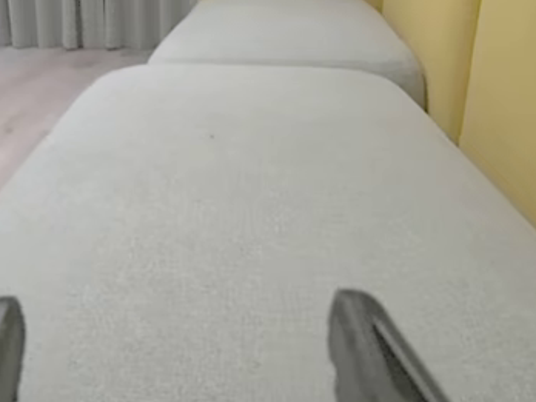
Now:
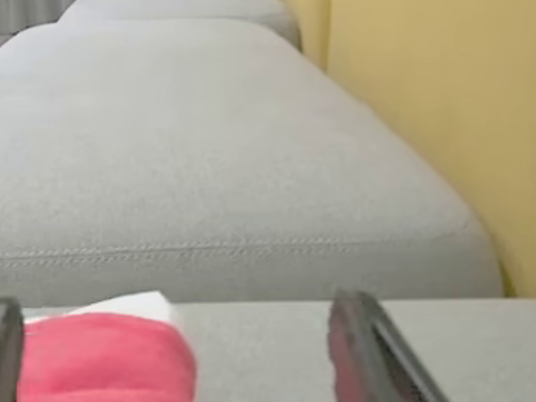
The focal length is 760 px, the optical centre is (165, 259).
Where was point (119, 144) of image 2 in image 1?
[210, 297]
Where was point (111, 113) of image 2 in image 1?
[203, 233]
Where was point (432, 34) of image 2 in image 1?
out of view
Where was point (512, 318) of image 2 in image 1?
out of view
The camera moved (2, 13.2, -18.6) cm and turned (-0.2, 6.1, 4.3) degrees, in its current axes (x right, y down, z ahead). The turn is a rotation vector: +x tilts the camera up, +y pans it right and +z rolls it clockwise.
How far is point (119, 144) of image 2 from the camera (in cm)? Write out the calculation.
Same point in image 1: (210, 297)
Lens distortion: small
Without the rotation = (210, 297) rotated by (0.2, -6.1, -4.3) degrees = (132, 294)
Parallax in y = 294 − 144 = 150 px
Pixels from centre = 294 − 259 = 35 px
Depth = (focal length × move down − pixels from centre × move ahead) / parallax = (760 × 13.2 − 35 × (-18.6)) / 150 = (10032 − (-651)) / 150 = 10683 / 150 = 71.2 cm
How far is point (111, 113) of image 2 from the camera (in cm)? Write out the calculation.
Same point in image 1: (203, 233)
Lens distortion: small
Without the rotation = (203, 233) rotated by (0.2, -6.1, -4.3) degrees = (120, 231)
Parallax in y = 231 − 113 = 118 px
Pixels from centre = 231 − 259 = -28 px
Depth = (focal length × move down − pixels from centre × move ahead) / parallax = (760 × 13.2 − (-28) × (-18.6)) / 118 = (10032 − 520.8) / 118 = 9511.2 / 118 = 80.6 cm
